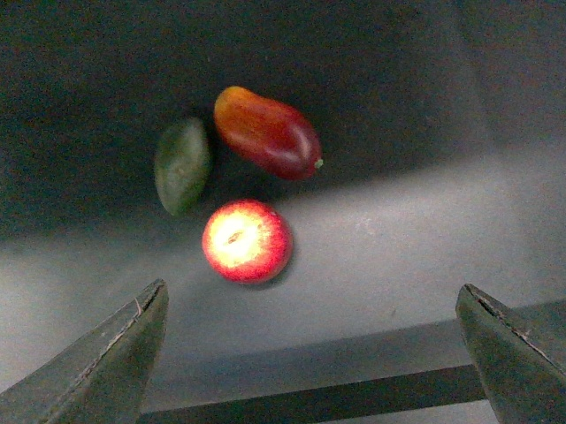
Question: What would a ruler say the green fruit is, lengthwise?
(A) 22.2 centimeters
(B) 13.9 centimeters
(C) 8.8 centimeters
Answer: C

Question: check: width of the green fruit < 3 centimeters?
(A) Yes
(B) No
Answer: B

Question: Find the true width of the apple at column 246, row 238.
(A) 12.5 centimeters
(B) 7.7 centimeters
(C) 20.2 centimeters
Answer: B

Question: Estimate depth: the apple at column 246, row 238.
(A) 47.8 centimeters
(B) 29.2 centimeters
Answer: B

